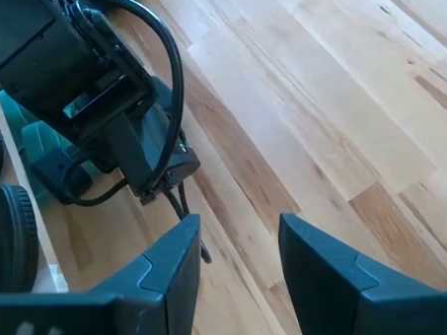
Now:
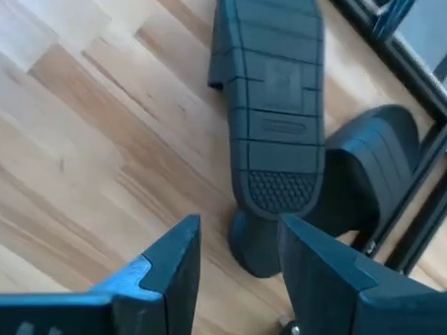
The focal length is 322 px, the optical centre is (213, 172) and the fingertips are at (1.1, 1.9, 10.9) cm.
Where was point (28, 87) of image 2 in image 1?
[345, 214]
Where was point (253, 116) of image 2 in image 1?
out of view
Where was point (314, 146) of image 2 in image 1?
out of view
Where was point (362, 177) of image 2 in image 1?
out of view
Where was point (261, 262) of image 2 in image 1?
out of view
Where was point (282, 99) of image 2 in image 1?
out of view
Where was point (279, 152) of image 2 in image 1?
out of view
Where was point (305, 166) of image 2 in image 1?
out of view
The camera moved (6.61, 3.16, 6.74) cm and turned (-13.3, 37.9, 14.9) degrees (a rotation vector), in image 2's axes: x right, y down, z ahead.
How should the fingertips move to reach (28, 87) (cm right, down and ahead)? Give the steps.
Same point in image 1: (345, 214)
Lens distortion: small
With the camera's turn undone = (345, 214) rotated by (13.3, -37.9, -14.9) degrees = (121, 131)
Disparity in x = 121 − 28 = 93 px
Pixels from centre = 121 − 213 = -92 px
Depth = (focal length × move right − pixels from centre × move ahead) / disparity = (322 × 6.61 − (-92) × 6.74) / 93 = (2128.42 − (-620.08)) / 93 = 2748.5 / 93 = 29.6 cm
Right of the camera ≈ -17.3 cm
Down from the camera ≈ -7.9 cm
Offset = (right, down, depth) − fingertips = (-17.3, -7.9, 29.6) − (1.1, 1.9, 10.9) = (-18.4, -9.8, 18.7) cm
Between the fingers? no
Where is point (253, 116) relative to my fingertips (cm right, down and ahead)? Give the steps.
Same point in image 1: out of view, so can't triangulate
Estimated depth ≈ 26.6 cm
Right of the camera = (x − centre x) × depth / focal length = (253 − 213) × 26.6 / 322 = 3.3 cm
Down from the camera = (y − centre y) × depth / focal length = (116 − 172) × 26.6 / 322 = -4.6 cm
Offset = (right, down, depth) − fingertips = (3.3, -4.6, 26.6) − (1.1, 1.9, 10.9) = (2.2, -6.5, 15.7) cm
Between the fingers? no
